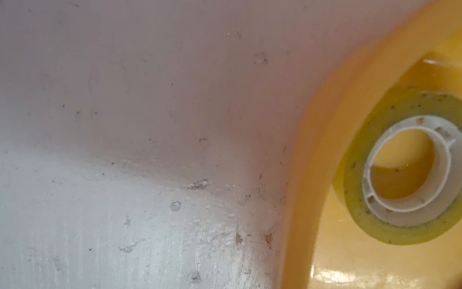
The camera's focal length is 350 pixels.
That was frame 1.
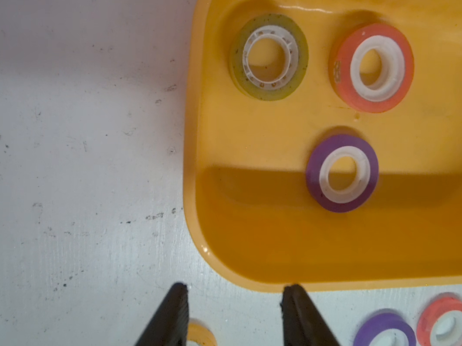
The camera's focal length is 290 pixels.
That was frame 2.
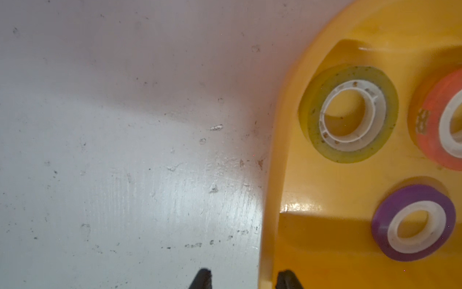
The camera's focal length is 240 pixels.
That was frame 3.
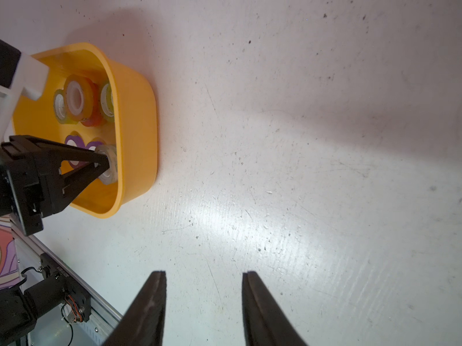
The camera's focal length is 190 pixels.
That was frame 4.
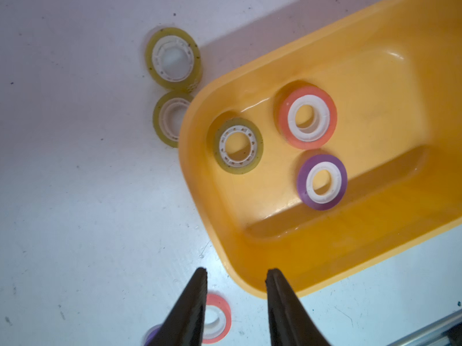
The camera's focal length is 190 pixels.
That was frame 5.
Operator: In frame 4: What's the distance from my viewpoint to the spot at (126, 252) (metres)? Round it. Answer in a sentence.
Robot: In camera coordinates, the spot at (126, 252) has a depth of 0.30 m.
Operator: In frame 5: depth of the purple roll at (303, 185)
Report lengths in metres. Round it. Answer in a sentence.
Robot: The z-distance from the camera to the purple roll at (303, 185) is 0.20 m.
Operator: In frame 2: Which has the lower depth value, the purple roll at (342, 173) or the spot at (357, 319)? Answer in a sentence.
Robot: For the purple roll at (342, 173) versus the spot at (357, 319), closer to the camera is the purple roll at (342, 173).
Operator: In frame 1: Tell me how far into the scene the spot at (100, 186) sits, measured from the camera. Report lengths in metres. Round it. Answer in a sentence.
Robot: The distance from the camera to the spot at (100, 186) is 0.13 m.
